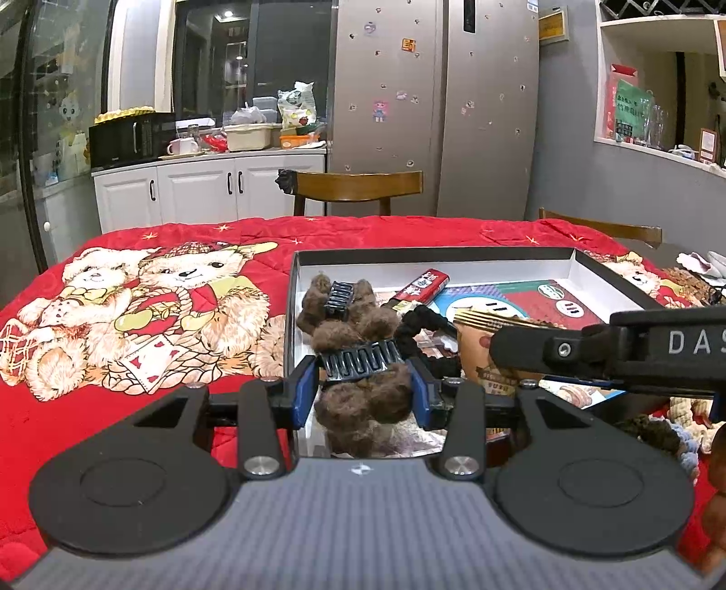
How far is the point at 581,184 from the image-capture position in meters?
1.16

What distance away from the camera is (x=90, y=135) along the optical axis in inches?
51.41

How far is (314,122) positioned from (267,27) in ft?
2.63

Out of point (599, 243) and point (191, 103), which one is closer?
point (599, 243)

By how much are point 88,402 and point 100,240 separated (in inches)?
15.31

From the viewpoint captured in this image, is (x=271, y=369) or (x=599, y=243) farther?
(x=599, y=243)

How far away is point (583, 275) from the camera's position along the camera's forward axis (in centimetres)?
33.2

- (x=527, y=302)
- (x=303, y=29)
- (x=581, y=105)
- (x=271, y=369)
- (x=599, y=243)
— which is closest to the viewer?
(x=271, y=369)

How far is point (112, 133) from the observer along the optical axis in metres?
1.33

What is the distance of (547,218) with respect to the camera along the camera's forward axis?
0.65 m

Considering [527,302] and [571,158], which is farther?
[571,158]

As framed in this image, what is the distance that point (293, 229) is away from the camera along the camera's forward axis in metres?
0.47

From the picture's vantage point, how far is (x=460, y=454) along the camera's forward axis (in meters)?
0.06

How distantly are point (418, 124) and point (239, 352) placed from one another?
1279 millimetres

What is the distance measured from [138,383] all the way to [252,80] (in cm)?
212.6

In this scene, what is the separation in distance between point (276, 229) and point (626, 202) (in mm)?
1200

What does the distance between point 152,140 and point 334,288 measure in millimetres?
1807

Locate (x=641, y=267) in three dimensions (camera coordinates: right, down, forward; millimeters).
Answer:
(448, -29, 408)

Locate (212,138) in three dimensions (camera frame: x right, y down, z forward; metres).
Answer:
(-0.834, -0.816, 1.630)

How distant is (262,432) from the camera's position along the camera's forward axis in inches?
2.83

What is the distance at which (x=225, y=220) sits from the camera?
5.427 feet

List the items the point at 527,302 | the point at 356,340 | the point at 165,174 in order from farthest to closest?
the point at 165,174, the point at 527,302, the point at 356,340

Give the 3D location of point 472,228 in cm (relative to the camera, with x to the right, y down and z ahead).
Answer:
(17.7, -9.1, 52.4)
